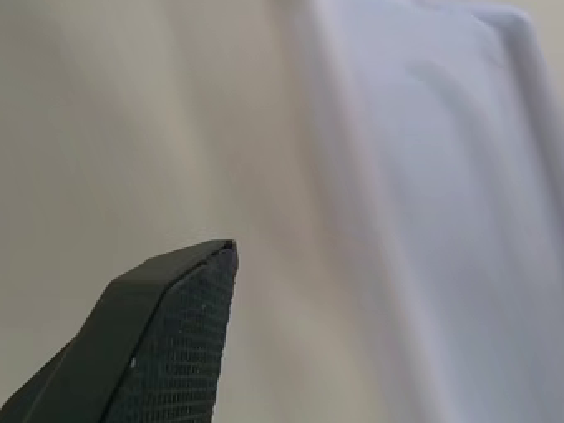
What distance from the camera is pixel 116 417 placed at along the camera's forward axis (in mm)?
63

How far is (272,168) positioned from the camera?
0.170 m

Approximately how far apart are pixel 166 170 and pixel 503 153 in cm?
12.5

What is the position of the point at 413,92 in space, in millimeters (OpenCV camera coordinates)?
(42, -38, 205)

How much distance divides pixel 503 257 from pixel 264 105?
93mm

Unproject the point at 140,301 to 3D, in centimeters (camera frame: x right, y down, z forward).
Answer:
(-1.5, 1.0, 7.5)

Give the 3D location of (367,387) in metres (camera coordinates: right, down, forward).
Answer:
(0.022, 0.045, 0.166)

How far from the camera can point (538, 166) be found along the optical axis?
231mm

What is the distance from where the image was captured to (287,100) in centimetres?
17.8

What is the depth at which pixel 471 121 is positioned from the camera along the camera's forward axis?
218mm

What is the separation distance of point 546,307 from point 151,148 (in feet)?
0.458

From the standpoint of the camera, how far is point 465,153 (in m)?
0.211

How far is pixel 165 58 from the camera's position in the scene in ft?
0.534

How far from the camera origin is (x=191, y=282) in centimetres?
8.5

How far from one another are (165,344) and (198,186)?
0.086m

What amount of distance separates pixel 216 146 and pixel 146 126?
0.057 ft

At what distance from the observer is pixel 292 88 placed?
0.591 feet
